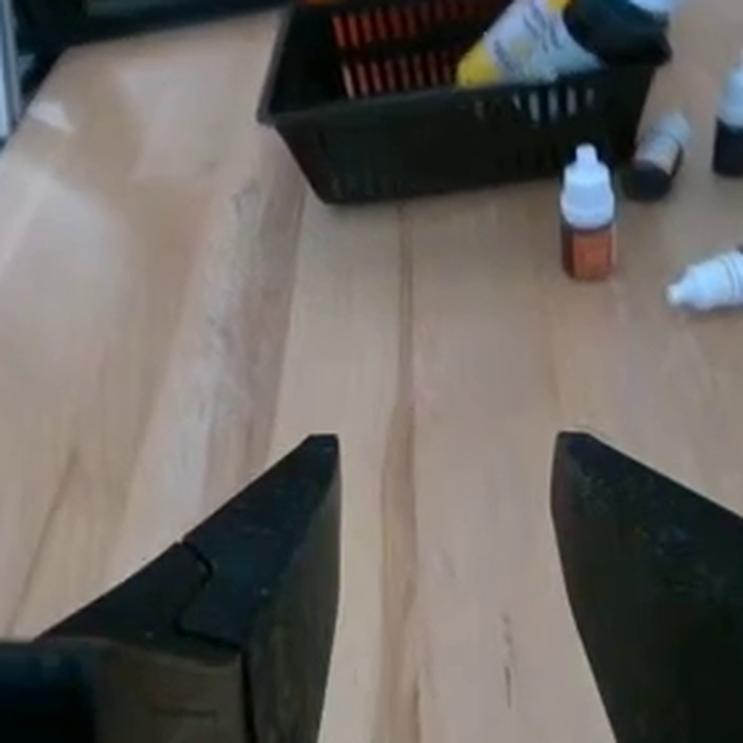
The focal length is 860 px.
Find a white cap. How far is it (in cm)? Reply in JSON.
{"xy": [588, 196], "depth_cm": 29.0}
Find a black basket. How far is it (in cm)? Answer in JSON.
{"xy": [395, 136], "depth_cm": 34.0}
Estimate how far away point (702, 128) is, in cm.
36.7
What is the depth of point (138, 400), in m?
0.315
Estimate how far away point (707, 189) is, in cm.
33.7
